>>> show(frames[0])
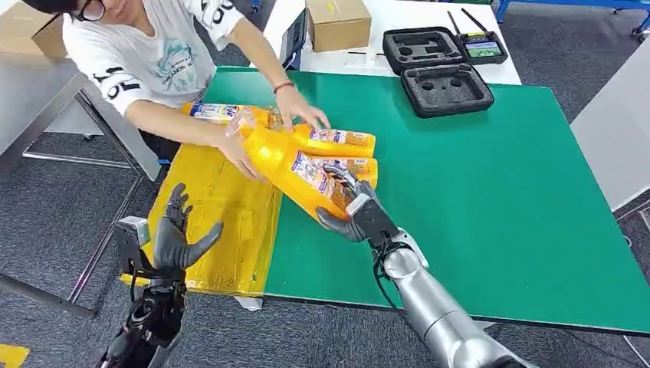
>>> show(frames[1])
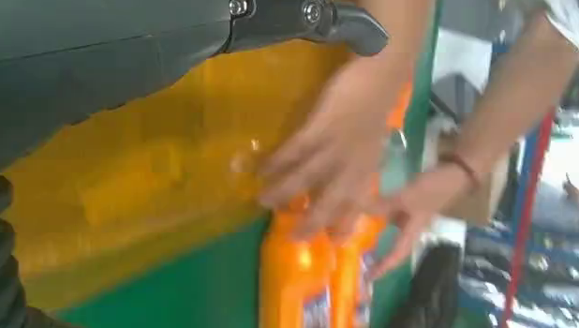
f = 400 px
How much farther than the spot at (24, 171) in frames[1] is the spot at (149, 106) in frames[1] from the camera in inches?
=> 2.2
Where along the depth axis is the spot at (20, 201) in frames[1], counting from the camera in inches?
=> 8.9
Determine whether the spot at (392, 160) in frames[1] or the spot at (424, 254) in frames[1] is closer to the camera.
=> spot at (392, 160) in frames[1]
